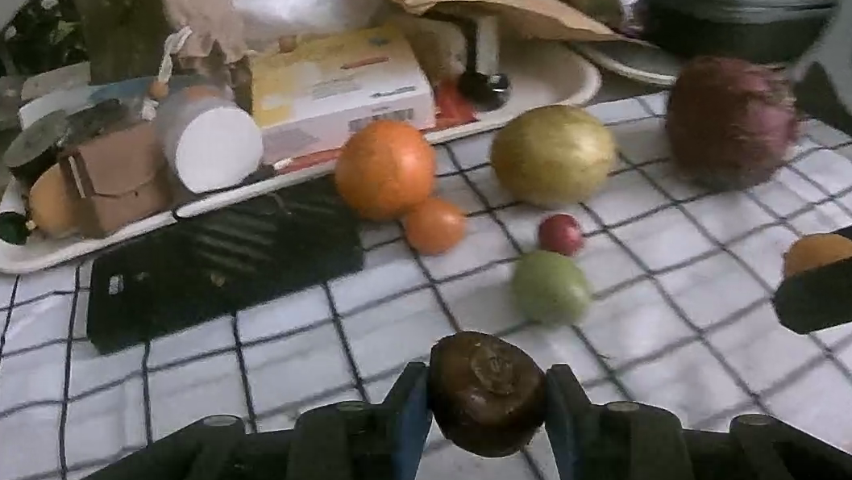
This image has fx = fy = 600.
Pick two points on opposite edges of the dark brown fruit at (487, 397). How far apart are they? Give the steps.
True size ~ 3.1 cm
Edges: (487, 334), (487, 457)
Size in pixels = 457 - 334 = 123 px
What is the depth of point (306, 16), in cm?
38.9
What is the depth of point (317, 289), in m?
0.273
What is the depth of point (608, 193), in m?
0.322
